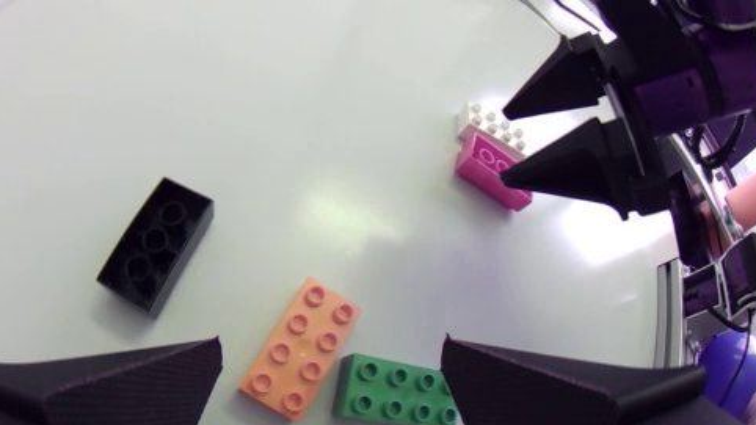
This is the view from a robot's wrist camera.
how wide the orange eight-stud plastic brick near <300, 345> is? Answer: 0.032 m
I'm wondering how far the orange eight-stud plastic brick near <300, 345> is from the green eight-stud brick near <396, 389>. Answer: 0.051 m
